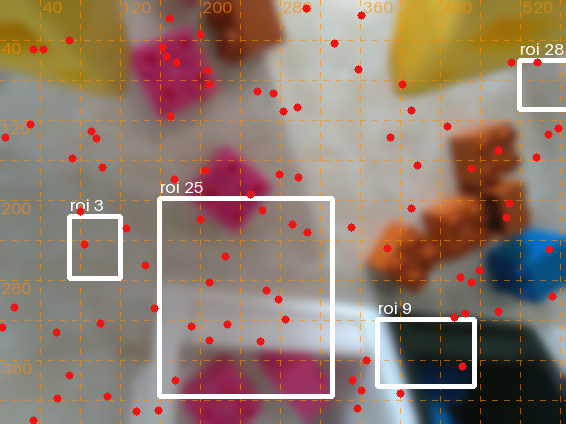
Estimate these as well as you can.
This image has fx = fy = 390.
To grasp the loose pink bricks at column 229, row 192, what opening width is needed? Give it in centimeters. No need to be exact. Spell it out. three centimetres
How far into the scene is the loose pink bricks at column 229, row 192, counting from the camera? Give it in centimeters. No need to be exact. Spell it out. nineteen centimetres
